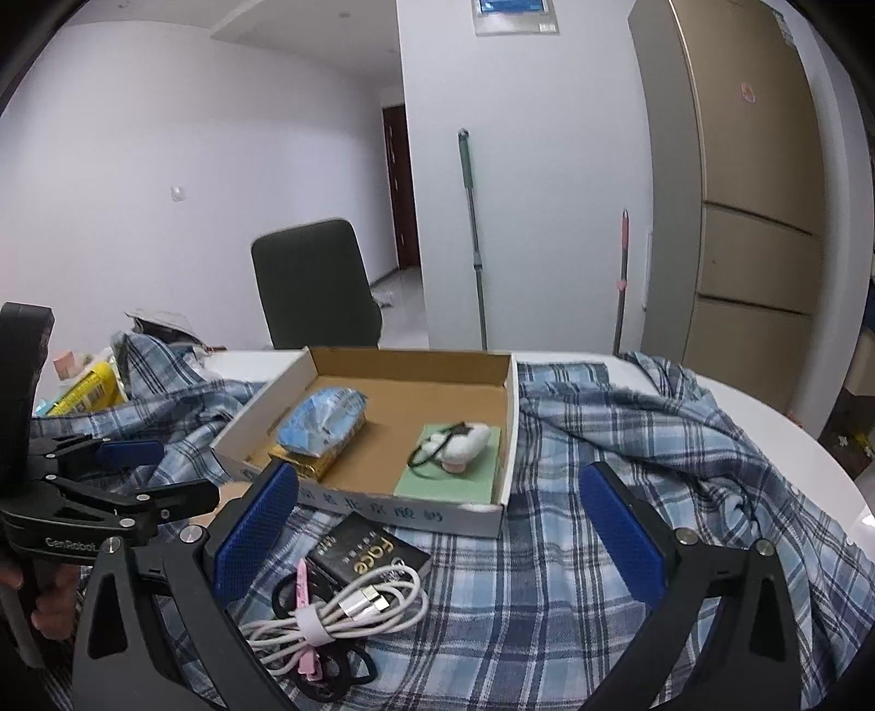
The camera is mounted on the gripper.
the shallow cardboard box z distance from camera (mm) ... 357
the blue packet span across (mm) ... 47
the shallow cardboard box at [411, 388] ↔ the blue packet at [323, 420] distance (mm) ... 121
